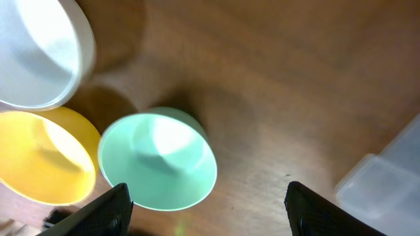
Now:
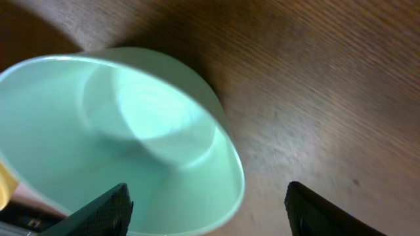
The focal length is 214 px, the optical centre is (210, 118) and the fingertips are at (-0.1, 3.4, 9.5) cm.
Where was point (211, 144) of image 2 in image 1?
[202, 156]
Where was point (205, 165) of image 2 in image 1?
[198, 169]
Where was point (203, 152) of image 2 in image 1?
[198, 161]
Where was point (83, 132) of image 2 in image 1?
[129, 152]
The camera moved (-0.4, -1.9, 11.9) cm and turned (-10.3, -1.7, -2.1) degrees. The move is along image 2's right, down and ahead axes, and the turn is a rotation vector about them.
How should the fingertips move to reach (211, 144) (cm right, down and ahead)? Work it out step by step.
In image 1: (202, 156)
Lens distortion: small
With the camera's turn undone = (202, 156) rotated by (10.3, 1.7, 2.1) degrees = (208, 117)
Disparity in y = 117 - 144 = -27 px
Pixels from centre = 117 - 118 = -1 px
Depth = (focal length × move down - pixels from centre × move ahead) / disparity = (214 × (-1.9) - (-1) × 11.9) / (-27) = (-406.6 - (-11.9)) / (-27) = -394.7 / (-27) = 14.6 cm
Right of the camera = (x - centre x) × depth / focal length = (211 - 210) × 14.6 / 214 = 0.1 cm
Down from the camera = (y - centre y) × depth / focal length = (144 - 118) × 14.6 / 214 = 1.8 cm
From the fingertips = (right, down, depth) - fingertips = (0.1, 1.8, 14.6) - (-0.1, 3.4, 9.5) = (0.2, -1.6, 5.1) cm
Between the fingers? no
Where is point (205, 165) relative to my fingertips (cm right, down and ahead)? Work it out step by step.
In image 1: (198, 169)
Lens distortion: small
With the camera's turn undone = (198, 169) rotated by (10.3, 1.7, 2.1) degrees = (203, 129)
Disparity in y = 129 - 165 = -36 px
Pixels from centre = 129 - 118 = 11 px
Depth = (focal length × move down - pixels from centre × move ahead) / disparity = (214 × (-1.9) - 11 × 11.9) / (-36) = (-406.6 - 130.9) / (-36) = -537.5 / (-36) = 14.9 cm
Right of the camera = (x - centre x) × depth / focal length = (205 - 210) × 14.9 / 214 = -0.3 cm
Down from the camera = (y - centre y) × depth / focal length = (165 - 118) × 14.9 / 214 = 3.3 cm
From the fingertips = (right, down, depth) - fingertips = (-0.3, 3.3, 14.9) - (-0.1, 3.4, 9.5) = (-0.2, -0.1, 5.4) cm
Between the fingers? no
